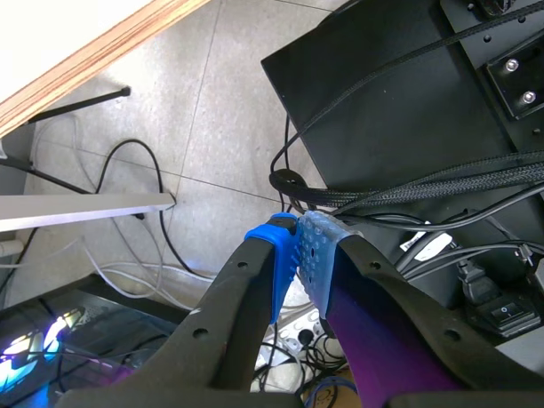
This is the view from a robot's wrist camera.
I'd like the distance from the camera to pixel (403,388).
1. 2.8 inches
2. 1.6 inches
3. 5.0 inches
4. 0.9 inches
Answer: 1
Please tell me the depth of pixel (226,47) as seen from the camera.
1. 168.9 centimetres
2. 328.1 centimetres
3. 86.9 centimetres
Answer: 3
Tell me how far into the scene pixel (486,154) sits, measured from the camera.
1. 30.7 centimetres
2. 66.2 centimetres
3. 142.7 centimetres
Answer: 1
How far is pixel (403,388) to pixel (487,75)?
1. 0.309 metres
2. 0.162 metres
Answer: 1
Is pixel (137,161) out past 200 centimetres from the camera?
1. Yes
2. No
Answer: 2
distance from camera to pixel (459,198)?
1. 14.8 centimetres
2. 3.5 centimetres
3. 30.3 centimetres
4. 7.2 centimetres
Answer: 3
